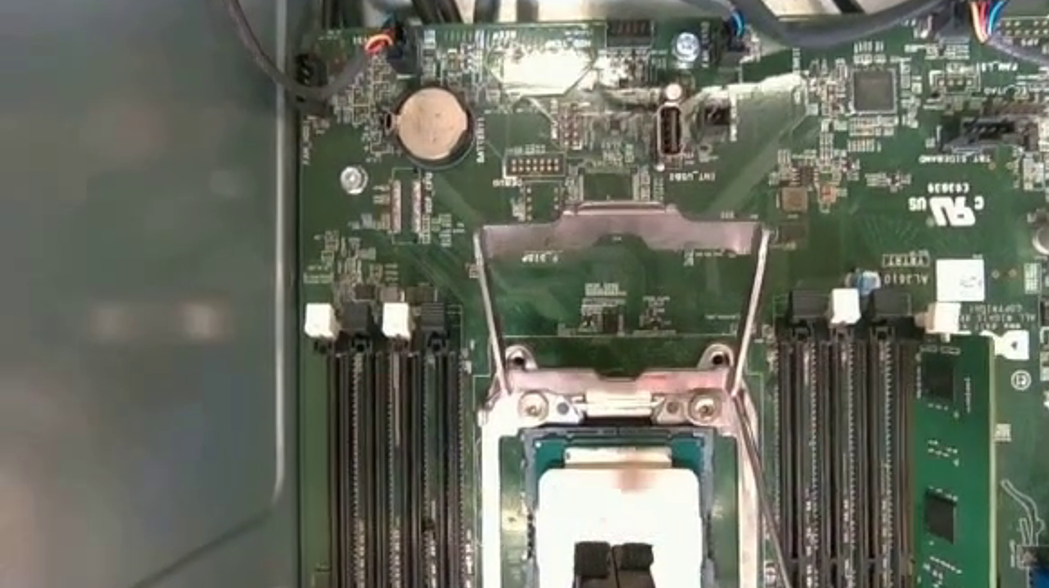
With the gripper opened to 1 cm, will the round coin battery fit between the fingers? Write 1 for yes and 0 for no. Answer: 0
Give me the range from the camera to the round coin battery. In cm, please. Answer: ~19.7 cm
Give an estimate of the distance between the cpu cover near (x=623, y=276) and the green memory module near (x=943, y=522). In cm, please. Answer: ~10.1 cm
